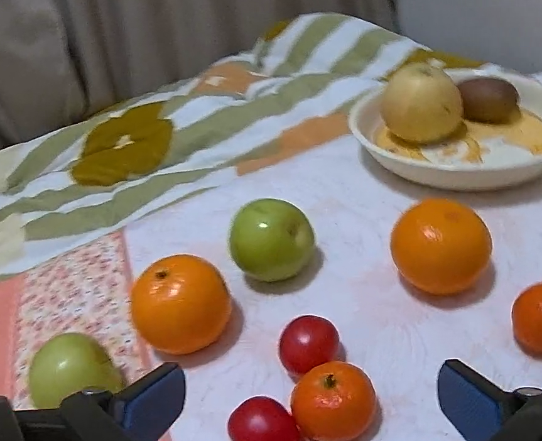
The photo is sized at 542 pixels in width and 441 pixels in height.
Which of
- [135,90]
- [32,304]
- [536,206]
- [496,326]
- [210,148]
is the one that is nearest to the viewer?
[496,326]

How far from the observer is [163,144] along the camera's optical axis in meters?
0.94

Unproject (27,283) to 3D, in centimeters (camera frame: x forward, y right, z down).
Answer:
(38.2, -22.2, 5.2)

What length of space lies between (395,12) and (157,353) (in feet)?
5.00

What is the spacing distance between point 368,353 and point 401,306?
0.04 meters

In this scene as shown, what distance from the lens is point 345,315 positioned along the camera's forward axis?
26.7cm

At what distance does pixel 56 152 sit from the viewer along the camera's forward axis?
108.8 centimetres

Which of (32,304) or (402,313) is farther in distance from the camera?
(32,304)

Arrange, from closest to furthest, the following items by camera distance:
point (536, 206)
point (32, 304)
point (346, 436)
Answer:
point (346, 436) → point (536, 206) → point (32, 304)

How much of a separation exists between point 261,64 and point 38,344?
111.7 centimetres

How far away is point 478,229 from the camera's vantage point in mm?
244

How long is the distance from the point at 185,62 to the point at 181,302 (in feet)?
4.23

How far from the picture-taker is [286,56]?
120.5cm

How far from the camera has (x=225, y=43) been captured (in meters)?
1.41

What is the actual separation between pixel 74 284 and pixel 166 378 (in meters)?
0.27

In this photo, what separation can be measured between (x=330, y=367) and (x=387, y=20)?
152.7cm

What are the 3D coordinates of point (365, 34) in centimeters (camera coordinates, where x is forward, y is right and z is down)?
(111.2, 23.0, -47.8)

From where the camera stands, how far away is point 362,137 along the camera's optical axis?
1.184 ft

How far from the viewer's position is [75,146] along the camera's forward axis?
107.4 centimetres

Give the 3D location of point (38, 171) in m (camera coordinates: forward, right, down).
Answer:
(1.088, -0.593, -0.134)

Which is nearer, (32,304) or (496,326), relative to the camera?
(496,326)

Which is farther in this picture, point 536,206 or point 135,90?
point 135,90

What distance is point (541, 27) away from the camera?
3.017ft
